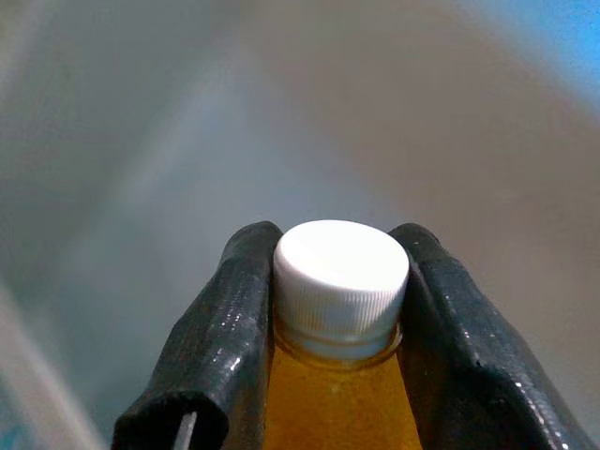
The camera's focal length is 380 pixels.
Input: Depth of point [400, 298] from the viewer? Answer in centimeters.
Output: 7.3 centimetres.
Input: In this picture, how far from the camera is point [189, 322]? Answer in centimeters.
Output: 6.1 centimetres.
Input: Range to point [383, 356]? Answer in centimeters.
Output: 7.5 centimetres.
